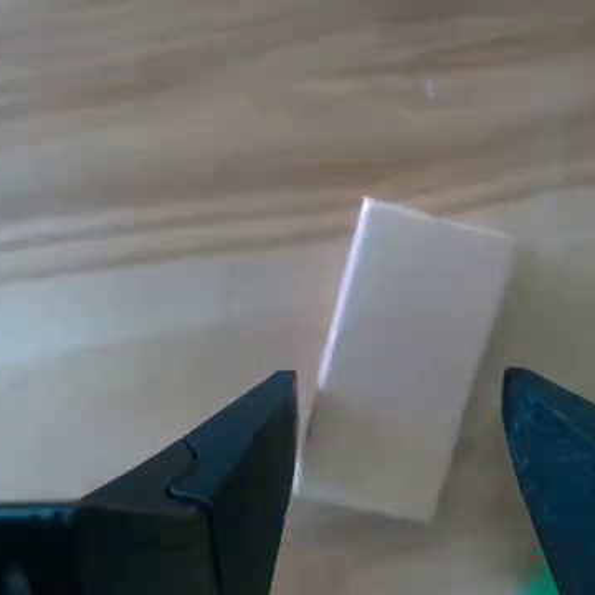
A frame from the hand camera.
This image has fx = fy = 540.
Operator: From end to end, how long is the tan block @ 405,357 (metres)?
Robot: Around 0.062 m
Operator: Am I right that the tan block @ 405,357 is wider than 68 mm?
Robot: No
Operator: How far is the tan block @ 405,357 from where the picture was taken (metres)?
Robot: Around 0.108 m
